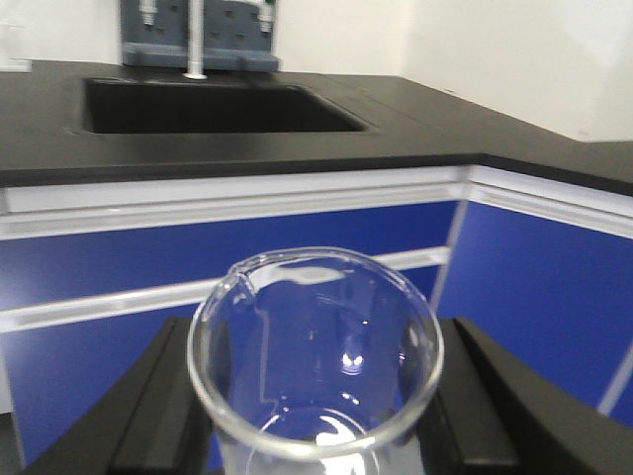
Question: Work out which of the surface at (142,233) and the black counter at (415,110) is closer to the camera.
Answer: Should be the surface at (142,233).

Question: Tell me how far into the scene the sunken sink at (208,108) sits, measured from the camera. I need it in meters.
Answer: Depth: 1.195 meters.

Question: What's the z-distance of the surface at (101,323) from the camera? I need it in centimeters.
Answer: The camera is 76.5 centimeters from the surface at (101,323).

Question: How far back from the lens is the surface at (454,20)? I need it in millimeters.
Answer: It's about 1337 millimeters away.

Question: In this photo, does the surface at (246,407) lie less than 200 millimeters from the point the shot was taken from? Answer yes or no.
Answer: yes

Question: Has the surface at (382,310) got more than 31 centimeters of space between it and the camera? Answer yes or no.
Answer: no

